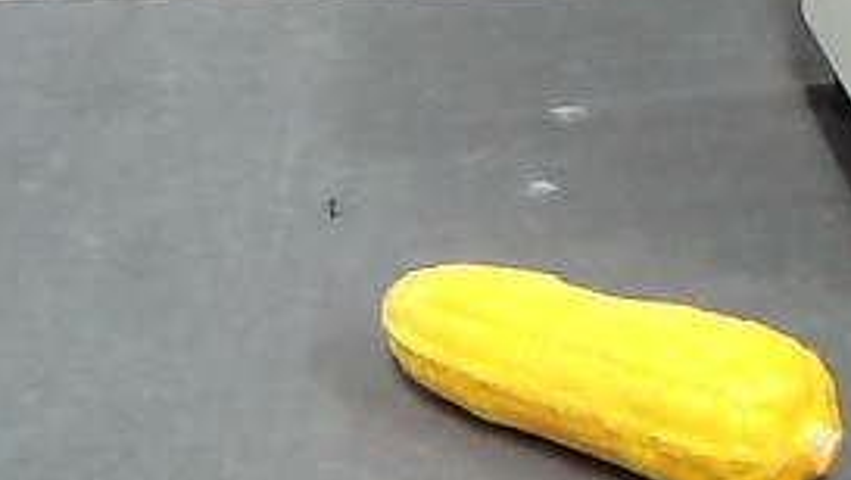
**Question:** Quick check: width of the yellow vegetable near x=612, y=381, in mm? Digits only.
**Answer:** 41

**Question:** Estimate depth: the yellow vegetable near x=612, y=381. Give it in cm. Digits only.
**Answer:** 34.3

